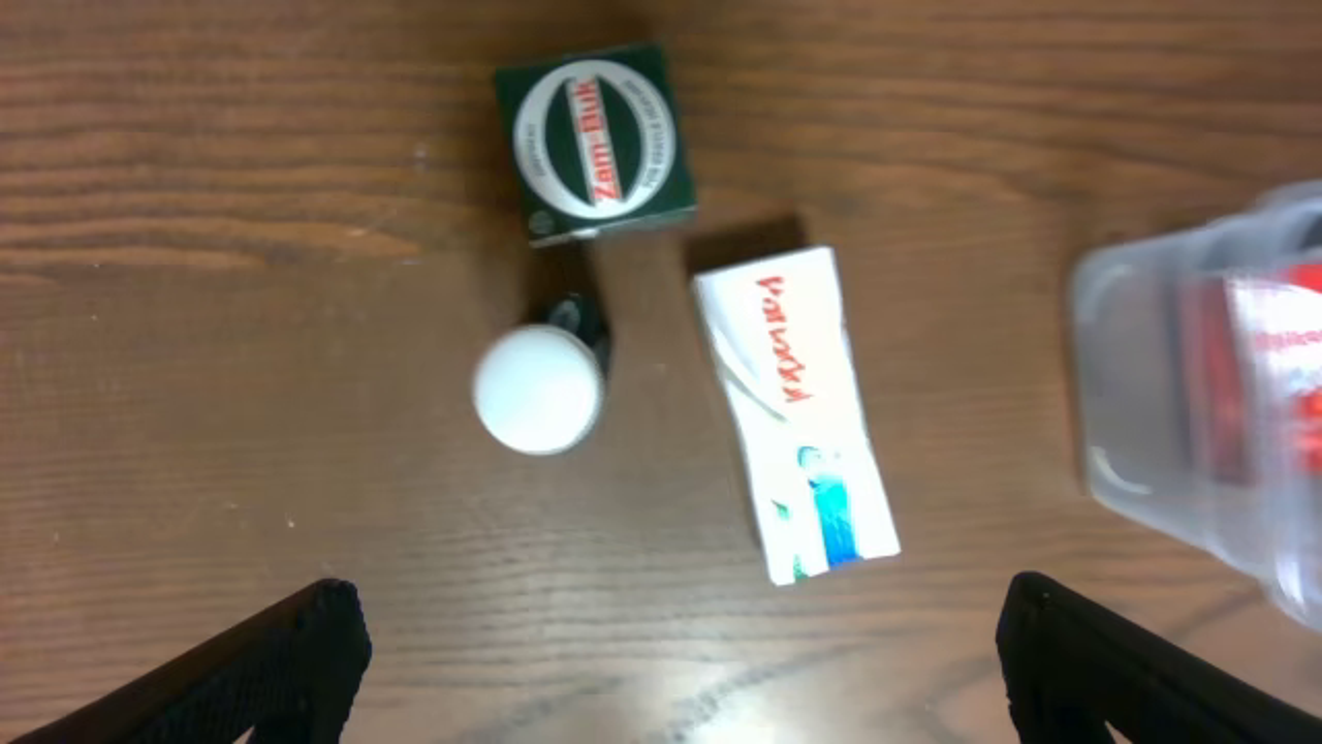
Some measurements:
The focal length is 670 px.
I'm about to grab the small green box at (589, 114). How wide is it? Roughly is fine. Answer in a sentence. The estimated width of the small green box at (589, 114) is 2 inches.
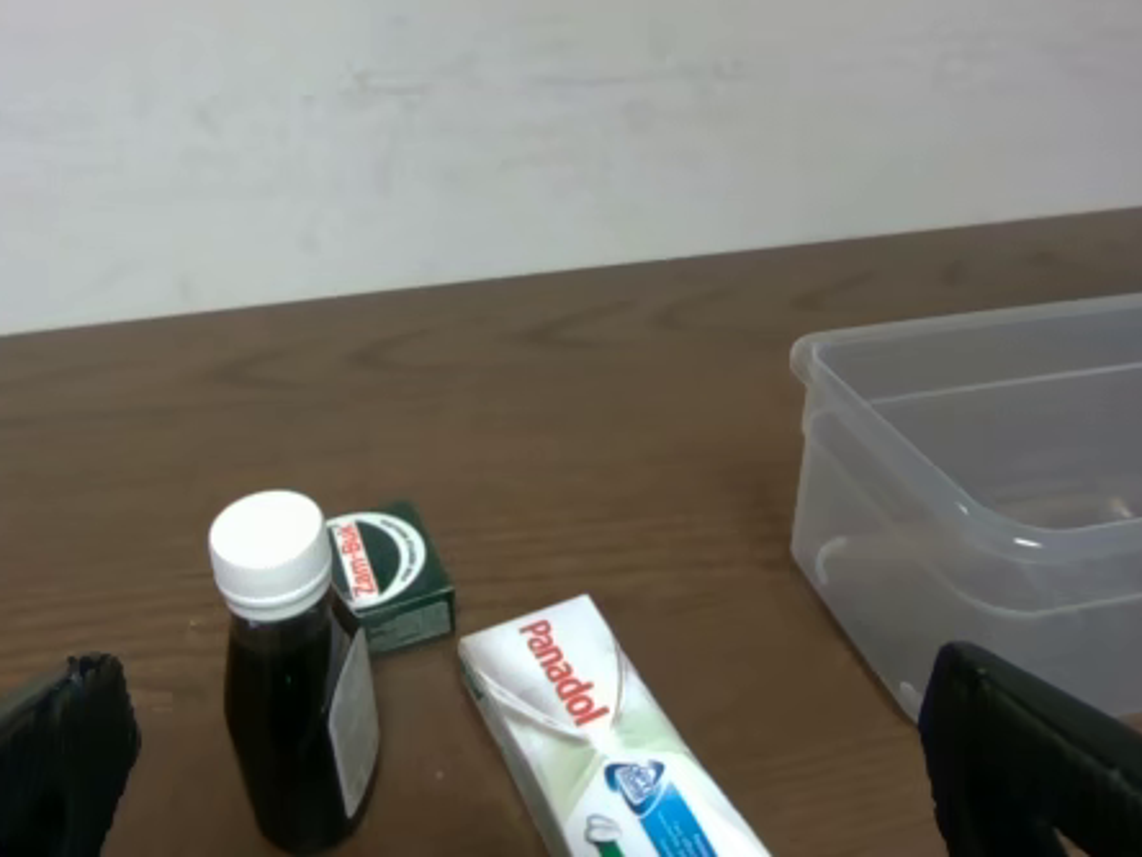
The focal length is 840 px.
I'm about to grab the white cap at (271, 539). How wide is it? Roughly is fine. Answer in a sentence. The estimated width of the white cap at (271, 539) is 1 inch.
